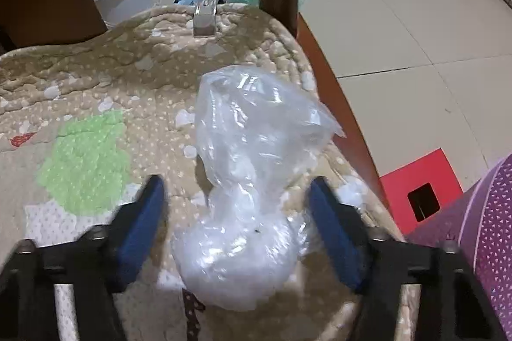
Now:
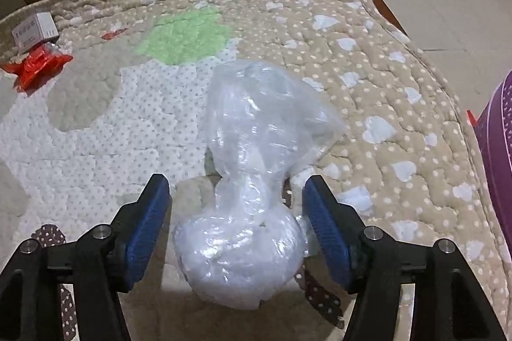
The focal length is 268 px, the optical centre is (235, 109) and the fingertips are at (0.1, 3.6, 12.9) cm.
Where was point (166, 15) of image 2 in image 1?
[69, 119]
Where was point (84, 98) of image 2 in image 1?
out of view
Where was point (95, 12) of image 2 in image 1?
[5, 104]
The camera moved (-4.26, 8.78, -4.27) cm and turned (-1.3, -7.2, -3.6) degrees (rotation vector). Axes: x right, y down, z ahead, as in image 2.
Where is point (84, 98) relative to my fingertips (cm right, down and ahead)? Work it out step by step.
Match in image 1: out of view, so can't triangulate
Estimated depth: about 19.0 cm
Right of the camera: about -12.0 cm
Down from the camera: about -0.9 cm
From the fingertips = (right, down, depth) - fingertips = (-12.0, -0.9, 19.0) - (0.1, 3.6, 12.9) = (-12.1, -4.5, 6.1) cm
Is that point where the fingertips would close? no
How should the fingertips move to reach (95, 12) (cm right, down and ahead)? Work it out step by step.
Match in image 1: (5, 104)
Lens distortion: too large to triangulate
Estimated depth: about 26.3 cm
Right of the camera: about -16.0 cm
Down from the camera: about -11.1 cm
From the fingertips = (right, down, depth) - fingertips = (-16.0, -11.1, 26.3) - (0.1, 3.6, 12.9) = (-16.1, -14.7, 13.4) cm
Is that point where the fingertips would close? no
